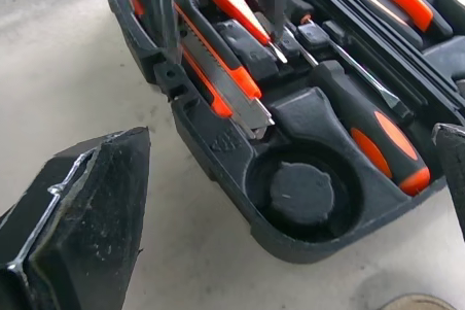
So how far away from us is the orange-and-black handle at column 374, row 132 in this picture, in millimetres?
225mm

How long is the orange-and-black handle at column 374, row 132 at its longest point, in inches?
3.6in

